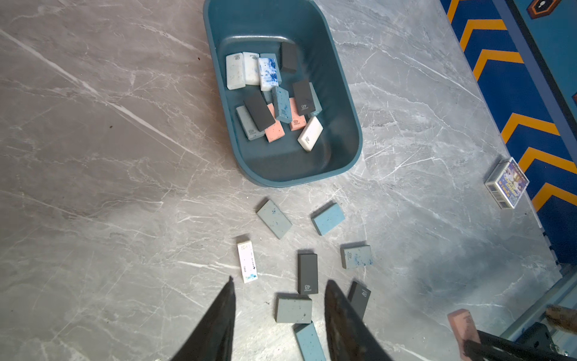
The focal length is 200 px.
Depth reading at pixel x=71, y=285, in mm? Answer: 194
How far off is pixel x=491, y=183 from pixel x=249, y=298, in mm? Answer: 488
Tell me the depth offset from pixel x=364, y=113 to pixel x=521, y=84. (in mm) Answer: 126
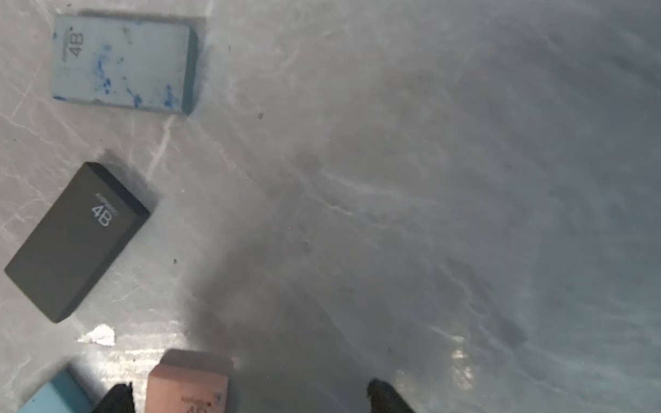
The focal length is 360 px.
Depth reading at pixel x=113, y=158, in mm? Answer: 110
How far off is pixel x=584, y=273 from pixel x=373, y=17, in mm? Answer: 95
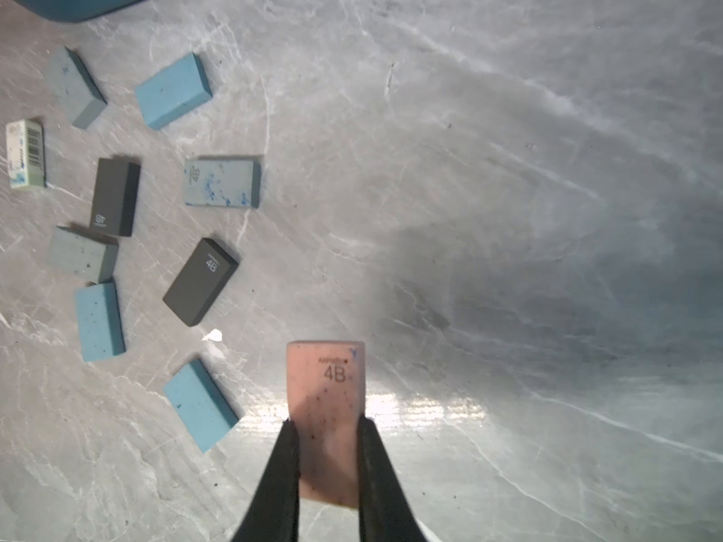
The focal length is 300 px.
Depth reading at pixel x=338, y=333, in mm? Answer: 170
How far off is pixel x=376, y=294 from pixel x=338, y=333, in mm? Answer: 30
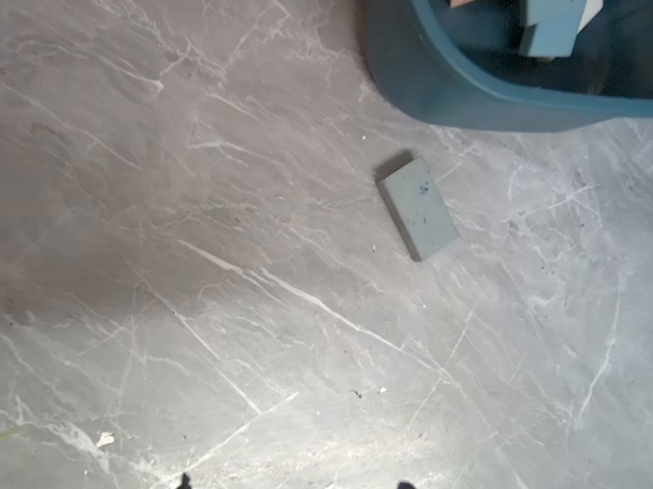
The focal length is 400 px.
Depth reading at pixel x=145, y=9, in mm? Answer: 182
How far off is pixel x=73, y=54 from pixel x=145, y=9, in mm? Answer: 37
